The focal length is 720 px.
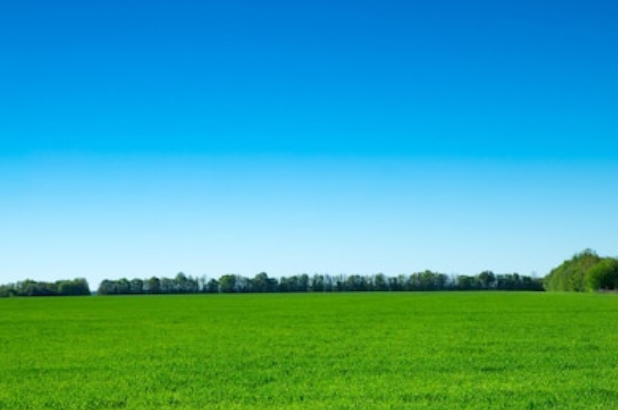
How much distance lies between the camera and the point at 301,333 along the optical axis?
29108 mm

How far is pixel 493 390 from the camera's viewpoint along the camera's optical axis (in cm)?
1324

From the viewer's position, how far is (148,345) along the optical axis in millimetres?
24381

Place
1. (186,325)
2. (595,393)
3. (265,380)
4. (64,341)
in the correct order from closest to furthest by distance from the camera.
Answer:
1. (595,393)
2. (265,380)
3. (64,341)
4. (186,325)

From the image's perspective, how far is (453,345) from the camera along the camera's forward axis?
22412 millimetres

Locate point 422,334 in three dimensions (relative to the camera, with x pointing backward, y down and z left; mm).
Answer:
(-27380, 4994, -4349)

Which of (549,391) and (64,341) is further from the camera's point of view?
(64,341)

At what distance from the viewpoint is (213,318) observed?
4250 cm

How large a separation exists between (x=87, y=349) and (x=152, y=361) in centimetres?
527

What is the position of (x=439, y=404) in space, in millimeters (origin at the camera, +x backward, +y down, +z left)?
(-11883, 3339, -2184)

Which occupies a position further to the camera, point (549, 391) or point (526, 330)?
point (526, 330)

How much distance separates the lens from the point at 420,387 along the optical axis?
1382cm

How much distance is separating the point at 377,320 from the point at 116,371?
22404 millimetres

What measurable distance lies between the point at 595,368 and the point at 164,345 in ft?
45.7

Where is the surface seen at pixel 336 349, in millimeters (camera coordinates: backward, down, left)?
(-21857, 4406, -851)

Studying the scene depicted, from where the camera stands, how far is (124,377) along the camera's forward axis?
16055 mm

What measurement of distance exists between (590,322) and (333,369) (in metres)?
22.1

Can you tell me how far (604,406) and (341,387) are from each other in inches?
191

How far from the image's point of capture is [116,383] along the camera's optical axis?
49.6 feet

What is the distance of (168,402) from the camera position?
12.6m

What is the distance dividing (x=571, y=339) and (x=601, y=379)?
33.4 ft

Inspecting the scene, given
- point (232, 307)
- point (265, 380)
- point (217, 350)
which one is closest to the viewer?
point (265, 380)

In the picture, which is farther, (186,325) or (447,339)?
(186,325)
